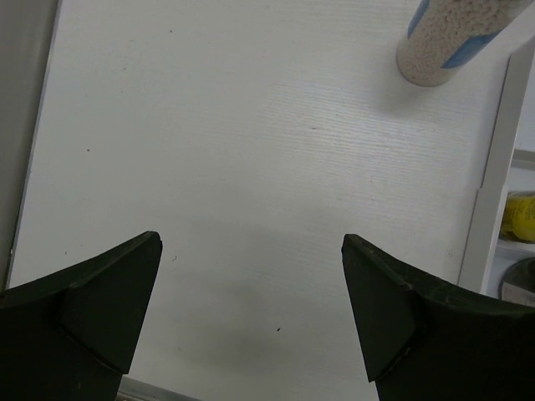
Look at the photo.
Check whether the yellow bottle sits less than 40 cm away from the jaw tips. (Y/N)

Y

